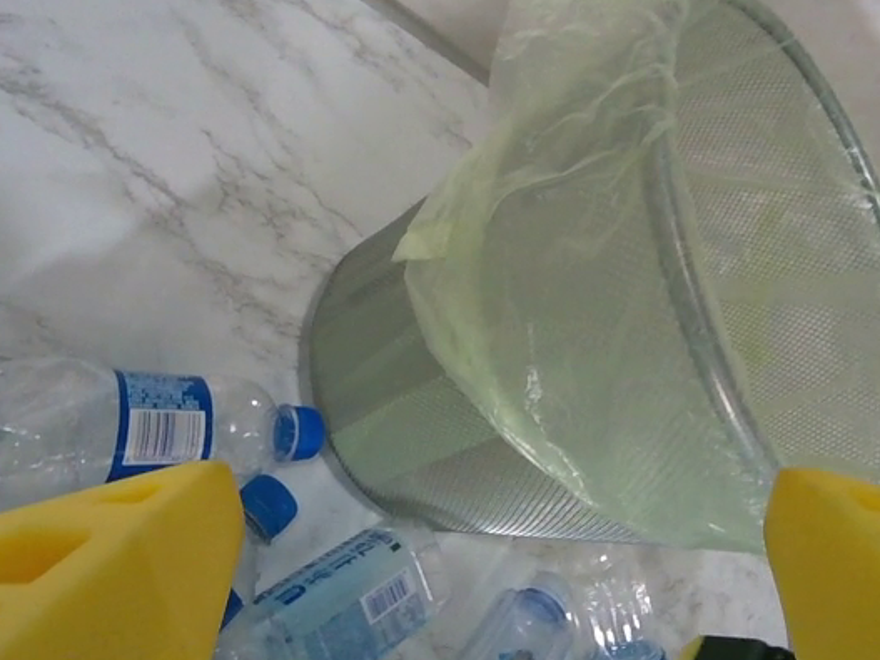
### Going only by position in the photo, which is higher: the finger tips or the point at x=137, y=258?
the point at x=137, y=258

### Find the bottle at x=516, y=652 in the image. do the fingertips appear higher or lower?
higher

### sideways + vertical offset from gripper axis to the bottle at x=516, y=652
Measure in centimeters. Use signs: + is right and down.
[0.9, 37.1]

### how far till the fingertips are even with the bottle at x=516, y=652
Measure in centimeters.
20.6

